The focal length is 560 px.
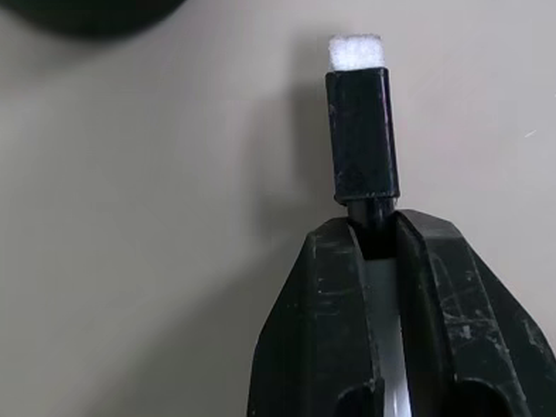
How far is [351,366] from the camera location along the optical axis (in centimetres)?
6.4

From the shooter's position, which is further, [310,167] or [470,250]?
[310,167]

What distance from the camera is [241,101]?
12.6 centimetres

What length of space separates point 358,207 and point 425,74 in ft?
0.14

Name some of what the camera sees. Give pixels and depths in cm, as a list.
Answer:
- black-capped marker (360, 133): 9.6 cm

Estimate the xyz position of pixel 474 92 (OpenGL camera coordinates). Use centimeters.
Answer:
(4.4, 2.6, -12.0)

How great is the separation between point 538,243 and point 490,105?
0.104ft

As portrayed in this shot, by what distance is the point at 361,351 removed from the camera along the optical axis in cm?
6.5

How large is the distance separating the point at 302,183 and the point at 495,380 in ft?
0.23

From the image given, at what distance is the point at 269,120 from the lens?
12.5 cm

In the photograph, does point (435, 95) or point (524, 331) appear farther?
point (435, 95)

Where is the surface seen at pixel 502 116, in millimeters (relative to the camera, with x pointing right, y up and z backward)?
(49, 20, -119)

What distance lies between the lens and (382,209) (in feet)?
0.31

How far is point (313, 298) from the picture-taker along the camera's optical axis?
0.07m

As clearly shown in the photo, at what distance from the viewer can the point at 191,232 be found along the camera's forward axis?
0.410 feet

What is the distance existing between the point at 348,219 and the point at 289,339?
33 millimetres

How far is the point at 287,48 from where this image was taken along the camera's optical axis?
0.414 feet
